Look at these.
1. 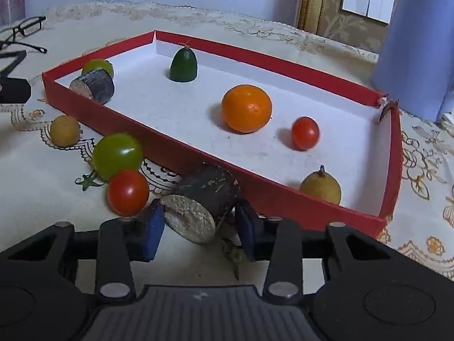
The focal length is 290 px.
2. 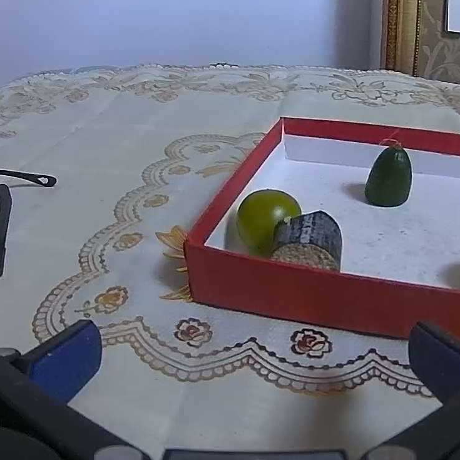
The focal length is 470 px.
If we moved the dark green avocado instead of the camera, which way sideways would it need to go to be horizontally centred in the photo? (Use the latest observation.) Left
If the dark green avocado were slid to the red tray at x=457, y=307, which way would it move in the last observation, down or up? Down
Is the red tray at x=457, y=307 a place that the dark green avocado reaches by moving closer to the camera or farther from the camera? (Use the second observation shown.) Closer
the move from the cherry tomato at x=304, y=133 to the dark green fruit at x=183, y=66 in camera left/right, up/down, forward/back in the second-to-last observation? Left 102 millimetres, then up 75 millimetres, then forward 88 millimetres
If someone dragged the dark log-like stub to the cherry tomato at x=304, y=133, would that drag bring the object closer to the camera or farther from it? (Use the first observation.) Farther
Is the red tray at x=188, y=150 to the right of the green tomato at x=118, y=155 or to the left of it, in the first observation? Right
